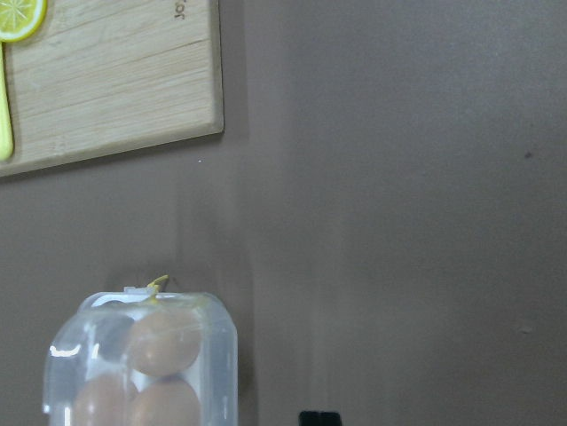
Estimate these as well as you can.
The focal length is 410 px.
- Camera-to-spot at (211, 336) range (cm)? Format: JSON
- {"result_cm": 25.9}
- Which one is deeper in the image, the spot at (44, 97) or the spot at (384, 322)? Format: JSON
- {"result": "spot at (44, 97)"}
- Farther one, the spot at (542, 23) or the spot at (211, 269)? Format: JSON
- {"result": "spot at (211, 269)"}
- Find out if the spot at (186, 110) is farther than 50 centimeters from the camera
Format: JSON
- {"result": false}
